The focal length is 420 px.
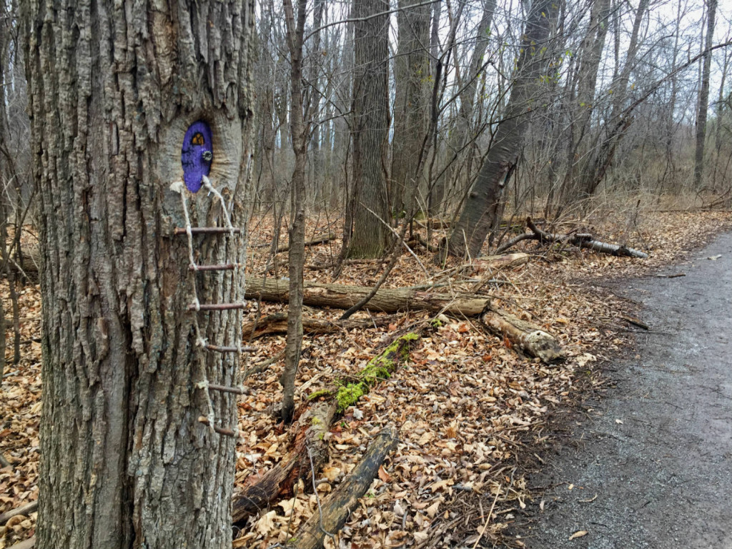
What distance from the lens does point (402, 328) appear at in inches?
200

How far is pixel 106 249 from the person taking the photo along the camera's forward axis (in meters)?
1.36

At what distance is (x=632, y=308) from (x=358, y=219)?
15.7 feet

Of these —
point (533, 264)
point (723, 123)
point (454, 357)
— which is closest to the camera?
point (454, 357)

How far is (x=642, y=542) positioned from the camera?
2.38 m

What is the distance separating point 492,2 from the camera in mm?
5719

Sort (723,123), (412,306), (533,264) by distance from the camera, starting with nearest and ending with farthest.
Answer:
(412,306)
(533,264)
(723,123)

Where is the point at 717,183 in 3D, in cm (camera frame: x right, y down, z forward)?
(1455, -377, 1738)

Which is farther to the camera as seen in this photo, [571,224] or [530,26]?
[571,224]

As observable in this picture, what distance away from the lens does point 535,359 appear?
4457 mm

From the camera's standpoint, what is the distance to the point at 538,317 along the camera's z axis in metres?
5.56

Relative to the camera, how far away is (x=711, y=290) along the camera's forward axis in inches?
265

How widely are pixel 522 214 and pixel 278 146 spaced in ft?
24.4

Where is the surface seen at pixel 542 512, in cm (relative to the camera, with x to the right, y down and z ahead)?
(110, 148, 261)

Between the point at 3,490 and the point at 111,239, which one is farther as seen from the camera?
the point at 3,490

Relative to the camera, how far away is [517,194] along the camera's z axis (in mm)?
9617

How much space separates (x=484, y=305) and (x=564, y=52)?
13.1 feet

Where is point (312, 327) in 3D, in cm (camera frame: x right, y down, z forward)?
(-67, 65, 523)

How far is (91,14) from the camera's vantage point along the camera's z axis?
4.12 feet

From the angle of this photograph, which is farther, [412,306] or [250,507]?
[412,306]

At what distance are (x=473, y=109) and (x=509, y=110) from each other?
592mm

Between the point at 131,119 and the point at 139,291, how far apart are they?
0.54 m

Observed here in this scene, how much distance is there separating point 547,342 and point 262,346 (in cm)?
323
